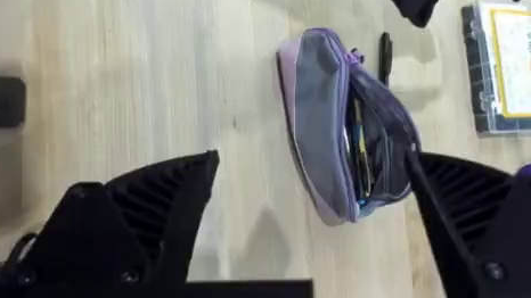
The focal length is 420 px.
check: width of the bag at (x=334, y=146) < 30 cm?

yes

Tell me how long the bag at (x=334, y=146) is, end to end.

It measures roughly 21.4 cm.

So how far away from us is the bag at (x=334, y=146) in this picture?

42.6 cm or so.

